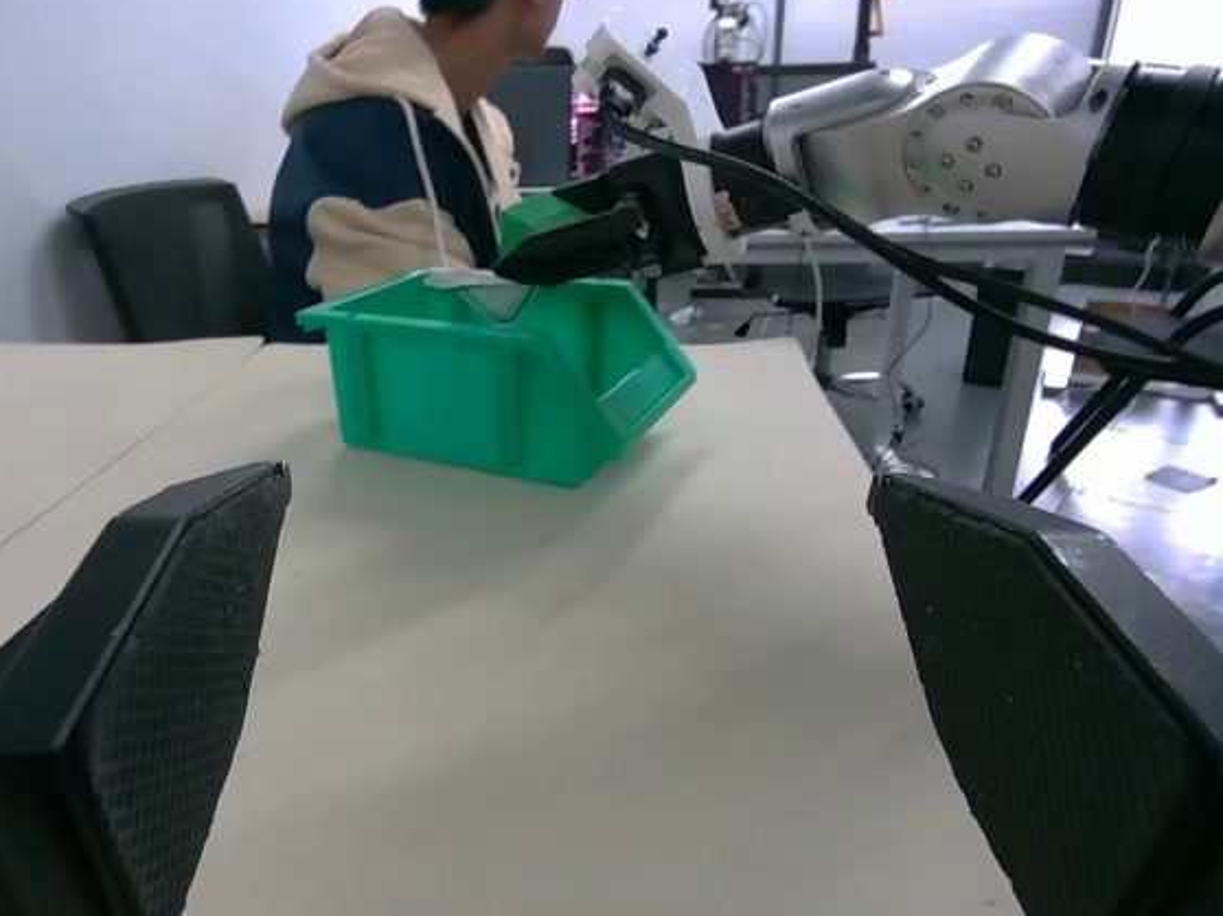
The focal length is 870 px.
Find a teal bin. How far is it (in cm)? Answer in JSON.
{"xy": [544, 397], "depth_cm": 41.8}
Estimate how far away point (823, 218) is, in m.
0.362
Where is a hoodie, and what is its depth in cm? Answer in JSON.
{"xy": [397, 185], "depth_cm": 88.5}
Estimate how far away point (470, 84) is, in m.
0.969
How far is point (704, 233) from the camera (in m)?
0.402
